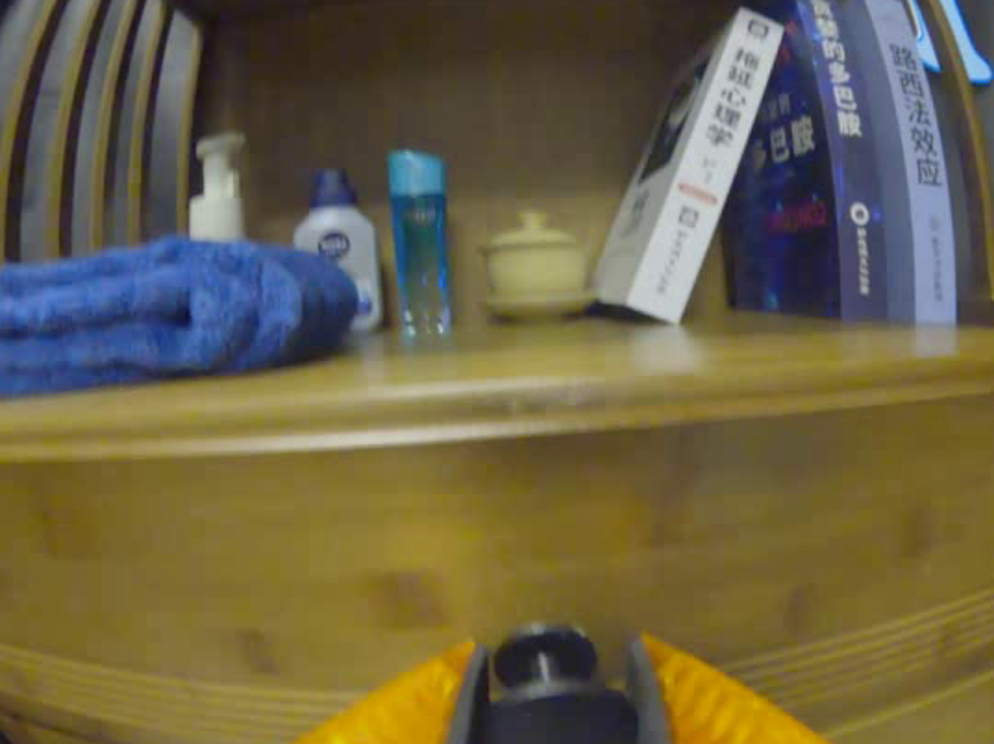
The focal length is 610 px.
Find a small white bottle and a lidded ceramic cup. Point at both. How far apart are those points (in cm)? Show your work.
Small white bottle: at (337, 243), depth ≈ 39.9 cm
Lidded ceramic cup: at (535, 263), depth ≈ 37.8 cm
Offset in the image plane ≈ 14.7 cm
Depth offset = 39.9 − 37.8 = 2.1 cm
Total distance = √(offset in the image plane² + depth offset²) = √(14.7² + 2.1²) = 14.8 cm
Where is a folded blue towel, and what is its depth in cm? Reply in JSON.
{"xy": [149, 313], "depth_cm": 18.3}
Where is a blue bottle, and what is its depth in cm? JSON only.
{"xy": [419, 239], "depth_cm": 39.6}
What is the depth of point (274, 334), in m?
0.20
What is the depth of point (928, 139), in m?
0.27
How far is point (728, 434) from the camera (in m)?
0.14
